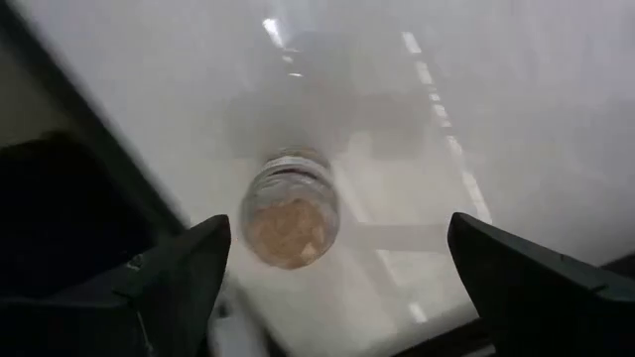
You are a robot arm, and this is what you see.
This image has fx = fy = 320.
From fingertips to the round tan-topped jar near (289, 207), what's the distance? ~24 millimeters
